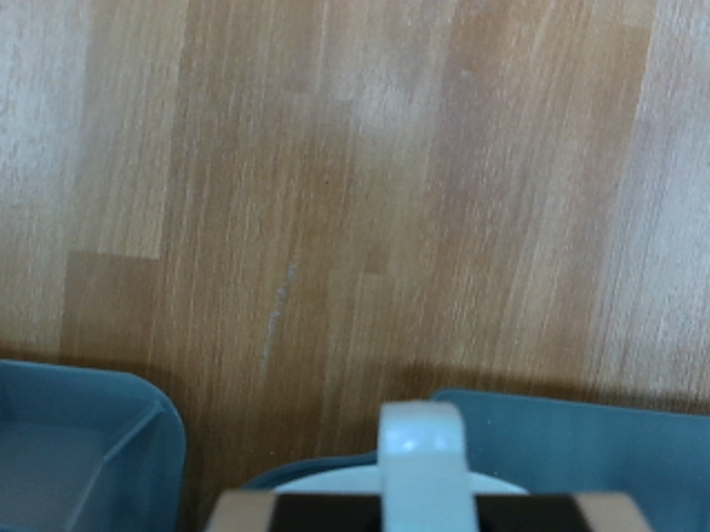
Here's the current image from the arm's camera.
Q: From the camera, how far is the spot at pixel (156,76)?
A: The camera is 20.7 centimetres from the spot at pixel (156,76).
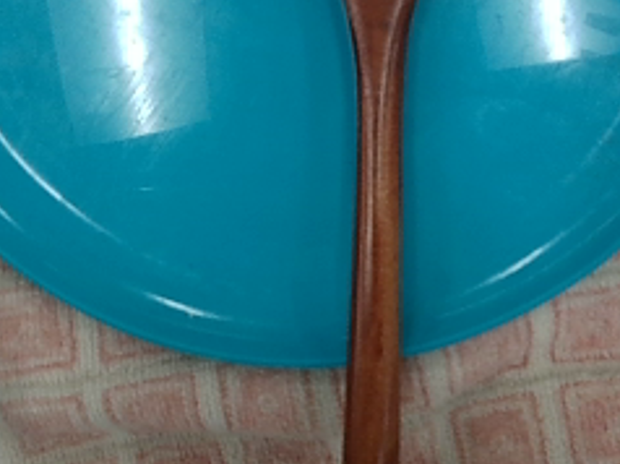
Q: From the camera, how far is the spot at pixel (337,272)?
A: The camera is 15.5 centimetres from the spot at pixel (337,272).
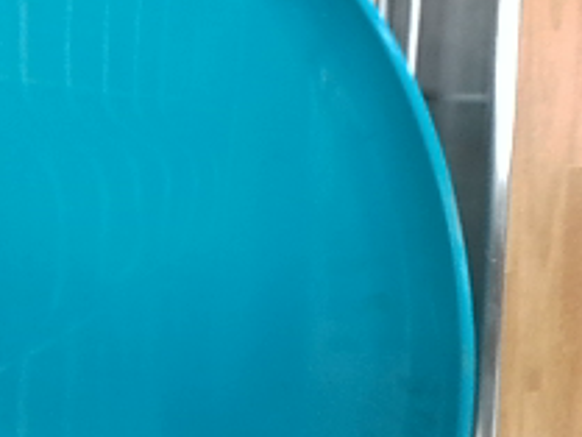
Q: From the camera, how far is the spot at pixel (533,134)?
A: The camera is 37.0 centimetres from the spot at pixel (533,134).
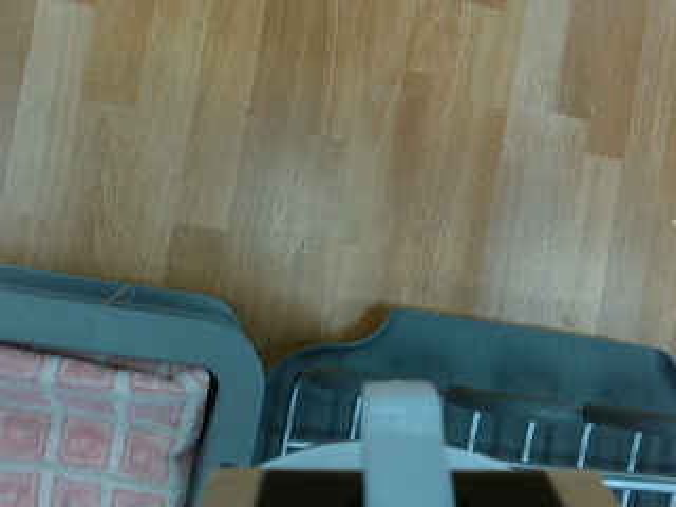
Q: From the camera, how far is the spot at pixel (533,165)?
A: The camera is 38.0 centimetres from the spot at pixel (533,165).
